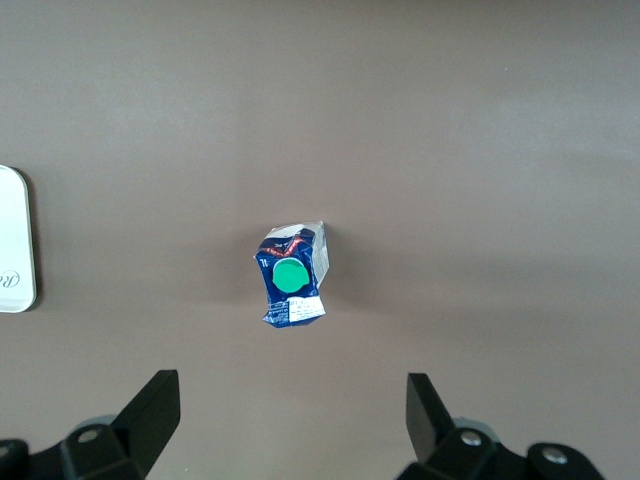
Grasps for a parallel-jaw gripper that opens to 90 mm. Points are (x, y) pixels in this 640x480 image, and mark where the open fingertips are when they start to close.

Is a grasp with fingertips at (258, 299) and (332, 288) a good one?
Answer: Yes

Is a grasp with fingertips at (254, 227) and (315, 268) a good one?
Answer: No

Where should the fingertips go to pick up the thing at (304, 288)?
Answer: [[259, 285], [327, 273]]

